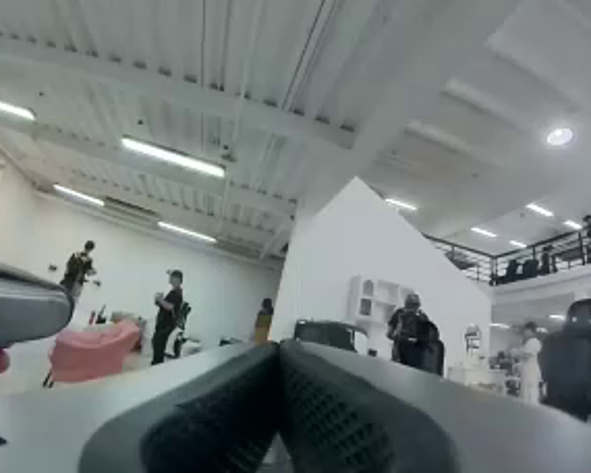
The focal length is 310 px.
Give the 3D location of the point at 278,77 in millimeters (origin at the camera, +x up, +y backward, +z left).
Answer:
(1321, -2391, 131)

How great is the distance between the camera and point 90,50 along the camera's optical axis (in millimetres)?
2289

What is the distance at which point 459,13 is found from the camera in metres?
1.369

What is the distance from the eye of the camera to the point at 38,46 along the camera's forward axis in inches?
88.19

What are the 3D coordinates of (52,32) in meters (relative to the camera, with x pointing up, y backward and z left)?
(1.867, -2.082, 2.315)

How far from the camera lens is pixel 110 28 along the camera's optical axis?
2.040 metres

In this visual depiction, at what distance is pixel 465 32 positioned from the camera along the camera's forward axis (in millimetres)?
1403

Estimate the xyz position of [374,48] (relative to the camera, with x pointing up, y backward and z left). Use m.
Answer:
(1.338, -1.978, -0.591)

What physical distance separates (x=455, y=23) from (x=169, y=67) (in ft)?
7.646

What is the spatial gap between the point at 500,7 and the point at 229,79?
7.001ft

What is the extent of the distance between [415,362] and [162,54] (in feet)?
11.468

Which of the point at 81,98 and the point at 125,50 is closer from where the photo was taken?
the point at 125,50

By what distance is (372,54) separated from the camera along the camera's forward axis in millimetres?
2028

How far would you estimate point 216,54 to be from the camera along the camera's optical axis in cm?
224.4

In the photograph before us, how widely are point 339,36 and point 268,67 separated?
2.146ft

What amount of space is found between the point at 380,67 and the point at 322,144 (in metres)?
0.917

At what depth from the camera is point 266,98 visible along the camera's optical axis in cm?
264.8

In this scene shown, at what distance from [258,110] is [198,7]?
3.505 ft

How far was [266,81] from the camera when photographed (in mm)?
2449
